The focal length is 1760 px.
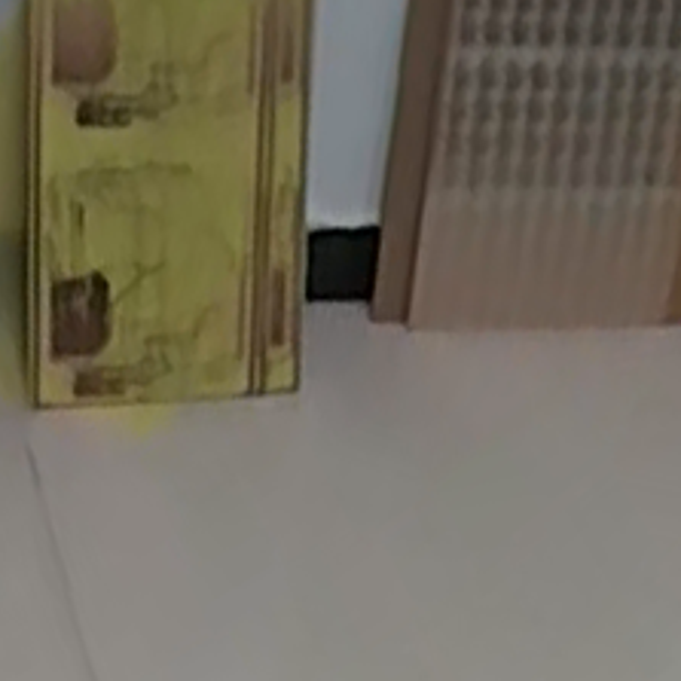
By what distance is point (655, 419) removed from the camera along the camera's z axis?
1.93 metres

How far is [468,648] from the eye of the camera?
1.89 meters

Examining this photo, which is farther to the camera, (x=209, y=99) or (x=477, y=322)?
(x=477, y=322)

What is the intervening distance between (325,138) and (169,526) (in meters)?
0.42

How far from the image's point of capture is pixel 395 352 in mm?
1862

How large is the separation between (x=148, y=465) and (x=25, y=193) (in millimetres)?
304

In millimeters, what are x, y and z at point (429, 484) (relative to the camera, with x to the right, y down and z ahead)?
(94, 154, 1897)

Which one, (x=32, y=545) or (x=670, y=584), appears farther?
(x=670, y=584)

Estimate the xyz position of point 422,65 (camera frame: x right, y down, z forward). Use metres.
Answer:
(0.082, -0.275, 1.781)

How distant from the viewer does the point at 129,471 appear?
1.71 meters

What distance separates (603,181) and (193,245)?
464 millimetres

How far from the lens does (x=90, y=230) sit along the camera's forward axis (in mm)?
1609

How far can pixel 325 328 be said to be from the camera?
182.9cm

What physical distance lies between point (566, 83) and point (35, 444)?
25.40 inches

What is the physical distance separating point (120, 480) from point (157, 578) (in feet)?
0.51

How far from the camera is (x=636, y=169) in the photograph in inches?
73.38

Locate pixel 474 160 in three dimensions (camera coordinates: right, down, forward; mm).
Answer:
(137, -184, 1822)

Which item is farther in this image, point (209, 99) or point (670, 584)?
point (670, 584)

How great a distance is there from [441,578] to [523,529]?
0.10 meters

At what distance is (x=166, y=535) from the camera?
5.882ft

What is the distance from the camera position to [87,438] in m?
1.65
